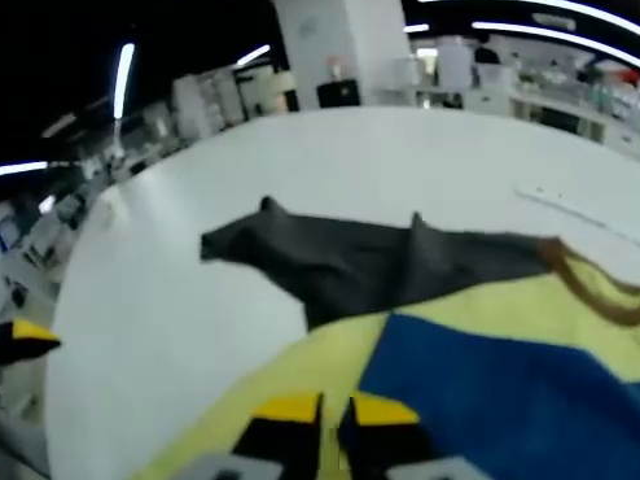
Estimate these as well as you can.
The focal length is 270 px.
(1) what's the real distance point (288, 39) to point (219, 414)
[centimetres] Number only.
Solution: 338.5
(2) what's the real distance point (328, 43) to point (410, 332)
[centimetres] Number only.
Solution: 290.9
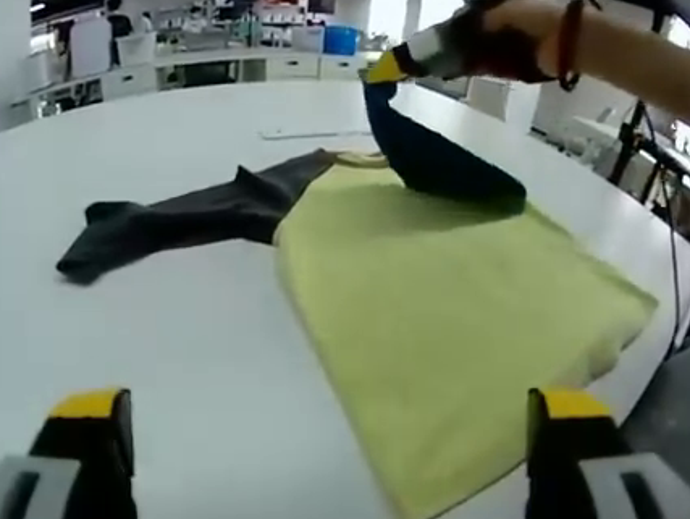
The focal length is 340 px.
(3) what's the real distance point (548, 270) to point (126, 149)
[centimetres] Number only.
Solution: 62.9
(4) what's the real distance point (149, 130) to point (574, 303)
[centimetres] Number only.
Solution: 72.7
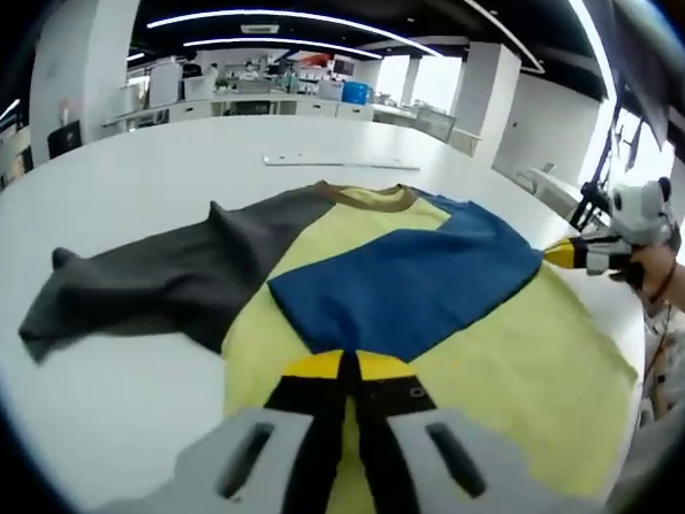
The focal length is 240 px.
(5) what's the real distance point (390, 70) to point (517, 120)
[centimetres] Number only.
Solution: 399.2
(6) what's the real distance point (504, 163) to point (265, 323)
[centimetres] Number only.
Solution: 547.9
